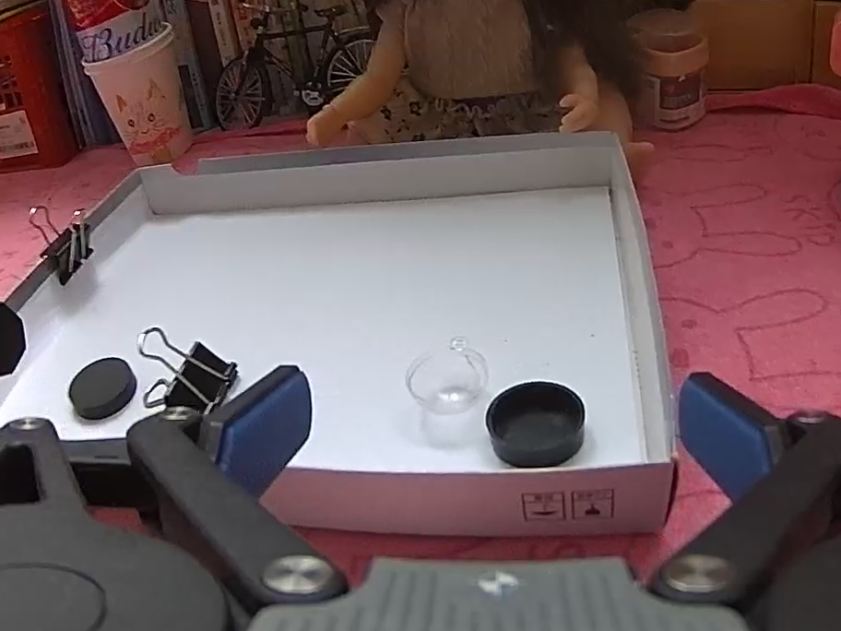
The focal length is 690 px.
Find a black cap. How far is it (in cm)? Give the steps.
Location: (538, 423)
Edges: (486, 424), (585, 424)
Apparent size = 585 − 486 = 99 px
Physical size ≈ 3.4 cm
Distance = focal length × physical size / apparent size = 690 × 3.4 / 99 = 23.7 cm
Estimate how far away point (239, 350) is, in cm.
28.9
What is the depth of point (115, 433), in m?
0.243
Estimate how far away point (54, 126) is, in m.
0.527
